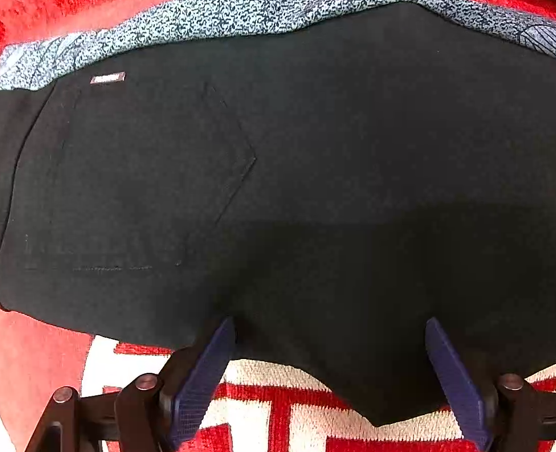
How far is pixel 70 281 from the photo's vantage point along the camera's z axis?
0.152 m

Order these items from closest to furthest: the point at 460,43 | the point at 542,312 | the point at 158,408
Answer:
the point at 158,408
the point at 542,312
the point at 460,43

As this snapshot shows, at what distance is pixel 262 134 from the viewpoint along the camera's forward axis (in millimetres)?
154

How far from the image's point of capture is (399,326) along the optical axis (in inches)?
4.79

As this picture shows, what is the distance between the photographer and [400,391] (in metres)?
0.115

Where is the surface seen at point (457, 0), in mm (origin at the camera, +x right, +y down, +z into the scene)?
(112, -154, 144)

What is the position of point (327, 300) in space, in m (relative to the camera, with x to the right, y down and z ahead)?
(0.020, 0.031, 0.130)

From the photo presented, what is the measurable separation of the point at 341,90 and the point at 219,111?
2.59 inches

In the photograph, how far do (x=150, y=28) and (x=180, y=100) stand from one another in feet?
0.240

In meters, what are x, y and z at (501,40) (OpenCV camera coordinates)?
(0.143, -0.128, 0.144)

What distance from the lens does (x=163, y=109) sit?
0.166m

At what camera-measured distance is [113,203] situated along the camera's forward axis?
157 millimetres

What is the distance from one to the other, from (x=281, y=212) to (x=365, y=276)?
47 mm

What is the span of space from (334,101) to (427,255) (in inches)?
3.50

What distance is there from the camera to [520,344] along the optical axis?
0.108m

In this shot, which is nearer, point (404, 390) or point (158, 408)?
point (158, 408)

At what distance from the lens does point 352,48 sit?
155 millimetres

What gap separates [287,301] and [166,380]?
2.54 inches

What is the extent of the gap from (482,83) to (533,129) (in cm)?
4.1

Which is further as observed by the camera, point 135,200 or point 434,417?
point 135,200

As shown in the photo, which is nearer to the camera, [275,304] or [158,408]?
[158,408]

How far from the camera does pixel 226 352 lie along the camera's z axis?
114 mm

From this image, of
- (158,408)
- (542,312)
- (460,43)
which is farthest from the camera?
(460,43)
